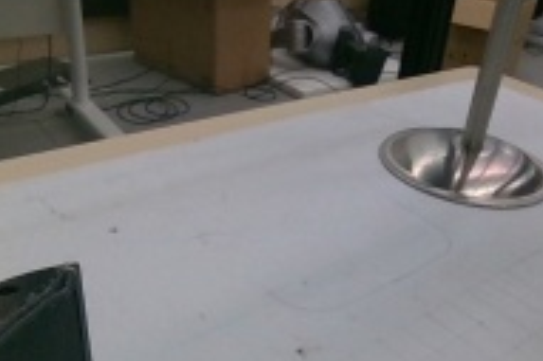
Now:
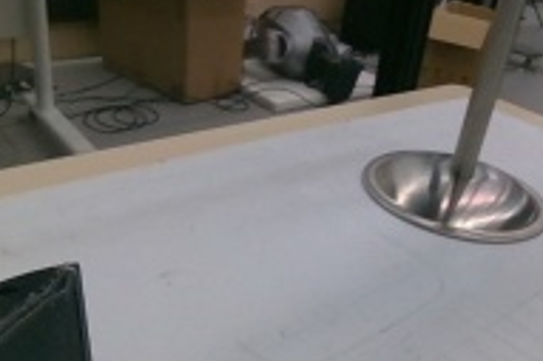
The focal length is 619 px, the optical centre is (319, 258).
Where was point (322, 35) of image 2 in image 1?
[348, 23]
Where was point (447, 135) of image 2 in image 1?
[461, 112]
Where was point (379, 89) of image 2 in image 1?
[402, 74]
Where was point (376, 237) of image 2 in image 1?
[391, 203]
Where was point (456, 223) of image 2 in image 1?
[467, 191]
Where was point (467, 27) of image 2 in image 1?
[488, 10]
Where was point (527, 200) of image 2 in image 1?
[535, 171]
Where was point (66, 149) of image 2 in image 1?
[104, 137]
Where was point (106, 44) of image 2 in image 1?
[138, 37]
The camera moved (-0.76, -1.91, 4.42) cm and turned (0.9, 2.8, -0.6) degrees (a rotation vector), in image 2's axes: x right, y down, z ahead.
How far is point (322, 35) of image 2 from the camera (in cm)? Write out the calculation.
In image 1: (348, 23)
Lens distortion: small
Without the rotation = (348, 23) rotated by (-0.9, -2.8, 0.6) degrees = (320, 34)
Shift in x = 320 - 322 = -2 px, too small to triangulate
Estimated depth ~ 261.9 cm
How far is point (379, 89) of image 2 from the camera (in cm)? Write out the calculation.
In image 1: (402, 74)
Lens distortion: small
Without the rotation = (402, 74) rotated by (-0.9, -2.8, 0.6) degrees = (373, 86)
Shift in x = 373 - 379 = -6 px, too small to triangulate
Estimated depth ~ 167.8 cm
